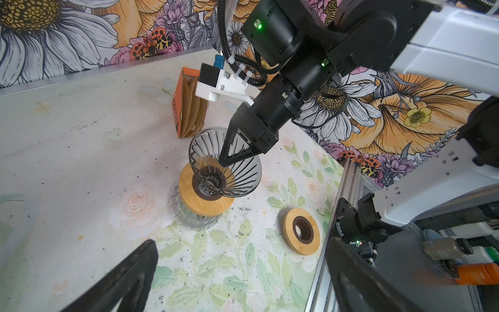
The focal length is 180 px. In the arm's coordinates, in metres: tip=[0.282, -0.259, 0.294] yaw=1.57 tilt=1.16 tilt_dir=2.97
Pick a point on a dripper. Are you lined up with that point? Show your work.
Dripper: at (243, 175)
Going straight down, the gripper lands at: (180, 282)
Offset right in the picture ≈ 0.057 m
Offset up in the picture ≈ 0.129 m
Picture right, in the arm's axes = (cos(yaw), sin(yaw)) = (cos(1.57), sin(1.57)) = (0.001, 1.000)
Picture up, in the arm's axes = (-sin(yaw), cos(yaw)) = (-1.000, 0.001)
Move = offset right · picture right + offset up · picture up = 0.057 · (0.001, 1.000) + 0.129 · (-1.000, 0.001) = (-0.129, 0.057) m
New position = tip + move = (0.282, -0.259) + (-0.129, 0.057) = (0.153, -0.202) m
Length of the move = √((-0.129)² + 0.057²) = 0.141 m
Lined up (within 0.02 m)? 0.141 ≥ 0.02, so no
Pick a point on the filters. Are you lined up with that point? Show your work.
Filters: at (190, 108)
Going straight down, the gripper lands at: (180, 282)
Offset right in the picture ≈ -0.051 m (measured in the arm's xy plane; from this camera angle, the point appears right of the landing spot)
Offset up in the picture ≈ 0.322 m
Picture right, in the arm's axes = (cos(yaw), sin(yaw)) = (cos(1.57), sin(1.57)) = (0.001, 1.000)
Picture up, in the arm's axes = (-sin(yaw), cos(yaw)) = (-1.000, 0.001)
Move = offset right · picture right + offset up · picture up = -0.051 · (0.001, 1.000) + 0.322 · (-1.000, 0.001) = (-0.322, -0.051) m
New position = tip + move = (0.282, -0.259) + (-0.322, -0.051) = (-0.040, -0.310) m
Length of the move = √((-0.322)² + (-0.051)²) = 0.326 m
Lined up (within 0.02 m)? 0.326 ≥ 0.02, so no
